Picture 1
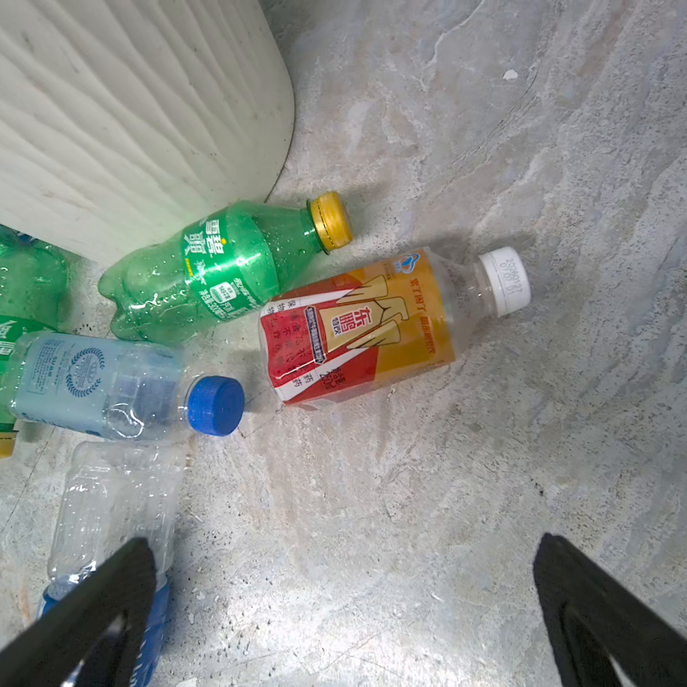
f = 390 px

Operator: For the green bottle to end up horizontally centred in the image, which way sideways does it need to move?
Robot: right
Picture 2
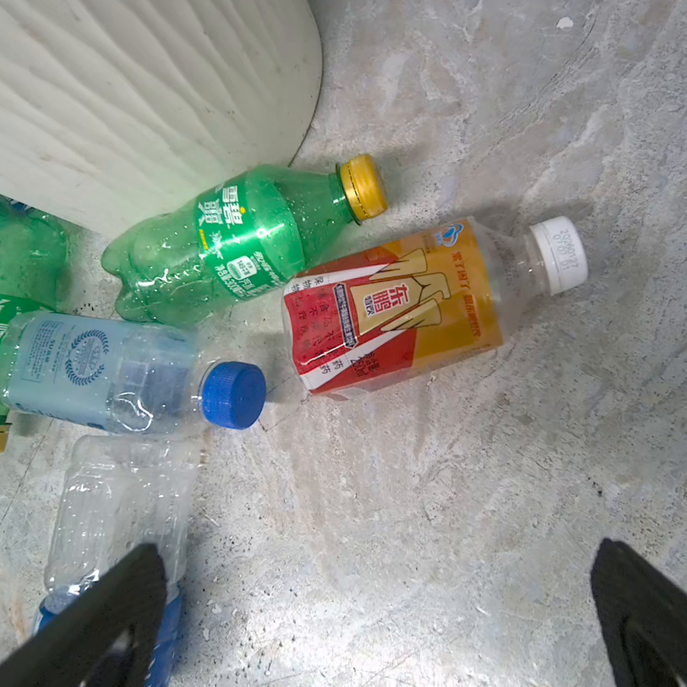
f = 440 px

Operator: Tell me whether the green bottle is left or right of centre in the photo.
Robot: left
